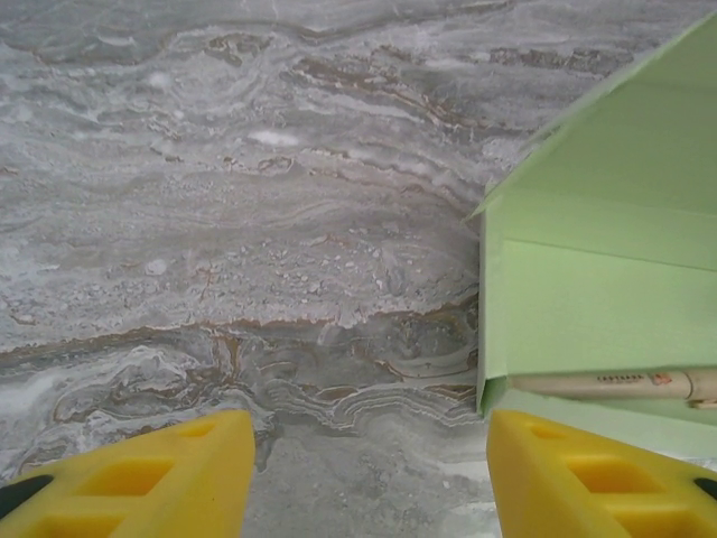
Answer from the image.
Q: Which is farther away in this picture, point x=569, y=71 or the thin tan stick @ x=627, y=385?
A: point x=569, y=71
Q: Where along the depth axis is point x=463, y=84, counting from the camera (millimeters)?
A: 330 mm
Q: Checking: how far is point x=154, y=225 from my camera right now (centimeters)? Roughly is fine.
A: 24 cm
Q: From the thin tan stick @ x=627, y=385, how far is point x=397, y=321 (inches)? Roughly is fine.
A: 4 in
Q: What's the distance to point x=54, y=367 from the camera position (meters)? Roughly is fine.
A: 0.19 m
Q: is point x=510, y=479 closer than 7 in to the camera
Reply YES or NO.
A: YES
